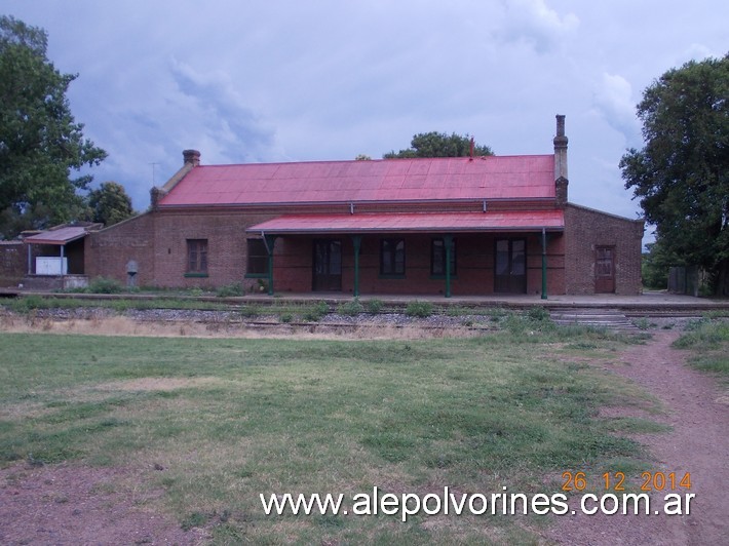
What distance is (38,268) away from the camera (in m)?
32.4

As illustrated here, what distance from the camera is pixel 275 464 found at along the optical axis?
539cm

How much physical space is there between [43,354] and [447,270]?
619 inches

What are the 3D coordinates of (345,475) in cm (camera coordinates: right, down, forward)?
(-14, 152, 523)

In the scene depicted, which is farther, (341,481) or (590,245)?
(590,245)

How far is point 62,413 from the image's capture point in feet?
23.2

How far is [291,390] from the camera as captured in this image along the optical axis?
27.3ft

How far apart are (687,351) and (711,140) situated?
1535 cm

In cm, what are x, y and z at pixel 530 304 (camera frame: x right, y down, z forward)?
(486, 92, 2044)

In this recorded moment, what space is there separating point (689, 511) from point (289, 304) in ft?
61.1

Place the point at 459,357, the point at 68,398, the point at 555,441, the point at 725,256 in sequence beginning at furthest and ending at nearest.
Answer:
the point at 725,256
the point at 459,357
the point at 68,398
the point at 555,441

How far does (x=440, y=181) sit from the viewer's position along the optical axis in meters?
30.2

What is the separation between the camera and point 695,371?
10.7m

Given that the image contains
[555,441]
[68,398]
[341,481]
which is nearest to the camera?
[341,481]

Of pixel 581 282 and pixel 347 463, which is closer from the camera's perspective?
pixel 347 463

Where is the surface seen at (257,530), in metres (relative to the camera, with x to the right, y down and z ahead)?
(-0.66, 1.59, 4.31)

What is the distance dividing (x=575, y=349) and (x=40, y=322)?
1376cm

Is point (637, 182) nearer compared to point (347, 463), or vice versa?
point (347, 463)

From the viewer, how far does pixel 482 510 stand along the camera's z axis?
4664 millimetres

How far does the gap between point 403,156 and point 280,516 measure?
4765cm

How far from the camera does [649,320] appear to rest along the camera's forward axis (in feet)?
60.4

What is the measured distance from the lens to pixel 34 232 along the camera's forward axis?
36.6 metres

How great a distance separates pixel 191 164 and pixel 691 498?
109 feet
